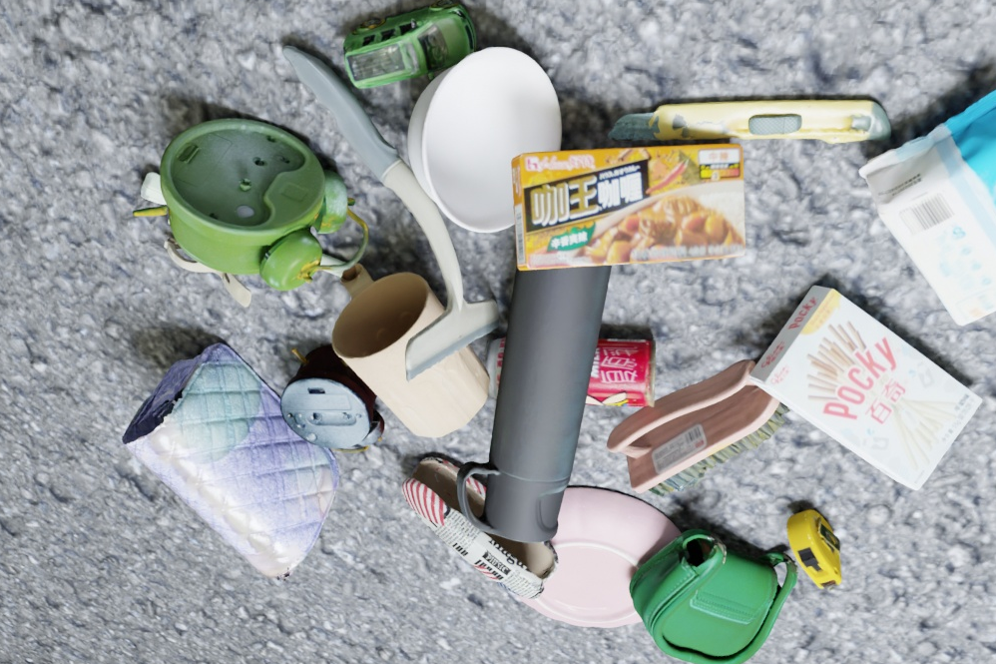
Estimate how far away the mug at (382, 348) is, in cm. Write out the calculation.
Opposite edges: (352, 268), (459, 429)
Actual span across the line of sight ≈ 15.0 cm
Span in pixels = √((459 - 352)² + (429 - 268)²) = 193 px
Focal length ≈ 920 px
Depth = focal length × actual span / span in pixels = 920 × 15.0 / 193 = 71.5 cm
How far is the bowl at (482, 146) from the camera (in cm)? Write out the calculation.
Opposite edges: (486, 47), (486, 232)
Actual span across the line of sight ≈ 12.5 cm
Span in pixels = 232 - 47 = 185 px
Depth = focal length × actual span / span in pixels = 920 × 12.5 / 185 = 62.2 cm
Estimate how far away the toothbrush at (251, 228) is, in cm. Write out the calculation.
Opposite edges: (135, 215), (357, 215)
Actual span across the line of sight ≈ 18.0 cm
Span in pixels = 357 - 135 = 222 px
Depth = focal length × actual span / span in pixels = 920 × 18.0 / 222 = 74.6 cm
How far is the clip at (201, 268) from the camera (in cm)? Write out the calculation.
Opposite edges: (163, 244), (251, 299)
Actual span across the line of sight ≈ 8.5 cm
Span in pixels = √((251 - 163)² + (299 - 244)²) = 104 px
Depth = focal length × actual span / span in pixels = 920 × 8.5 / 104 = 75.2 cm
